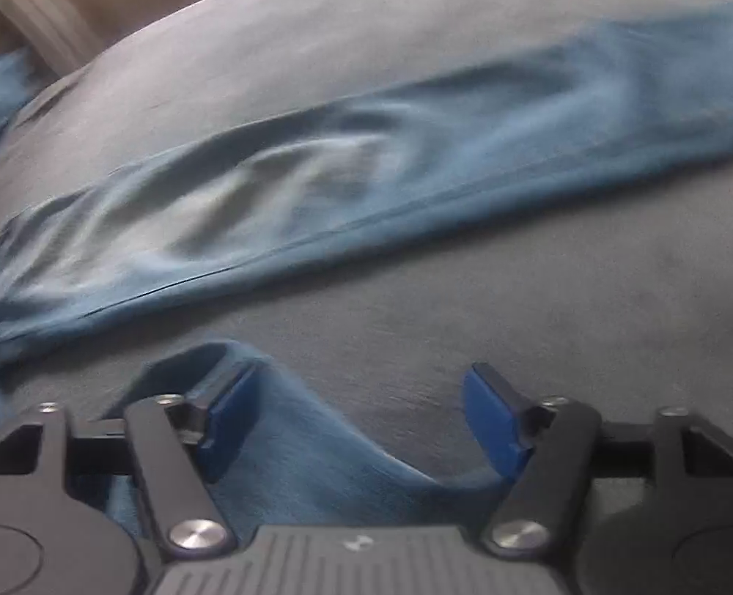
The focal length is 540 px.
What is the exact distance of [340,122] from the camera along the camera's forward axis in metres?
0.365

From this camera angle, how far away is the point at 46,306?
0.406 metres

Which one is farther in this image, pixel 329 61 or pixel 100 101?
pixel 100 101

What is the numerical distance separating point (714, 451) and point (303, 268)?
0.246m

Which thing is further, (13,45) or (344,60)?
(13,45)

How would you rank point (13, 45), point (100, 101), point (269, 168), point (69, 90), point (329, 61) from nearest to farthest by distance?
1. point (269, 168)
2. point (329, 61)
3. point (100, 101)
4. point (69, 90)
5. point (13, 45)

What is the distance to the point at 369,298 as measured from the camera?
0.901 ft

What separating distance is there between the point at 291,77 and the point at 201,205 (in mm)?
156

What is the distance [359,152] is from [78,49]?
5.159 feet

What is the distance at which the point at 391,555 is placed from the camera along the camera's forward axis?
58 millimetres

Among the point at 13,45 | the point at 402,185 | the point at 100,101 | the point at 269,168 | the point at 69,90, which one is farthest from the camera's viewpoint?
the point at 13,45

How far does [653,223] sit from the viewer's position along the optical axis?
225 mm

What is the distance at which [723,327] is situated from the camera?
18.6 cm

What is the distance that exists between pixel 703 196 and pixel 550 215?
0.254 ft

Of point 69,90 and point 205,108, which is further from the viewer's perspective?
point 69,90

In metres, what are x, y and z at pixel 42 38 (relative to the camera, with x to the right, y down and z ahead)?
(-0.984, -0.769, 1.311)

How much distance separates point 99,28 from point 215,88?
141.0 centimetres

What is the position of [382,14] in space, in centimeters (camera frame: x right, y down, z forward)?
(1.6, -25.6, 45.0)

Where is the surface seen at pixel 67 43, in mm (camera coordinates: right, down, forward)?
(-934, -775, 1384)

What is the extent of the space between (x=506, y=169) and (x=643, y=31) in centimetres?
14.2

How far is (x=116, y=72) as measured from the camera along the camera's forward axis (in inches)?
28.94

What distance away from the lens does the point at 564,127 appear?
0.901ft

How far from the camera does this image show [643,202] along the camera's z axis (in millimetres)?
232
